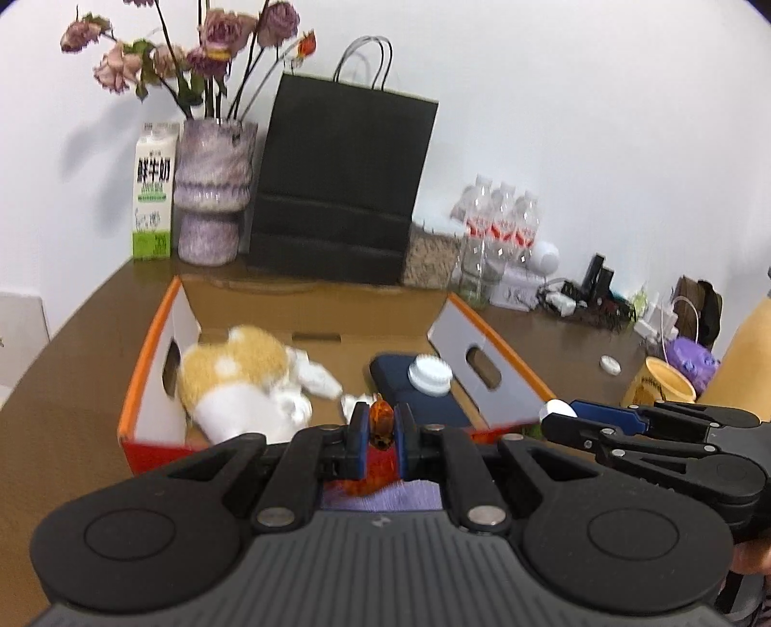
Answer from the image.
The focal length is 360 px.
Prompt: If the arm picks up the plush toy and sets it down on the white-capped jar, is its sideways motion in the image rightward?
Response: yes

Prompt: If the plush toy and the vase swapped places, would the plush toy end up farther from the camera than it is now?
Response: yes

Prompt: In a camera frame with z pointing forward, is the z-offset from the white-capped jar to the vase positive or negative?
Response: positive

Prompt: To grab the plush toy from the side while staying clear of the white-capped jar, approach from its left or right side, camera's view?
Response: left

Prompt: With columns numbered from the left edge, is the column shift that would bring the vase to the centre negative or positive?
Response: positive

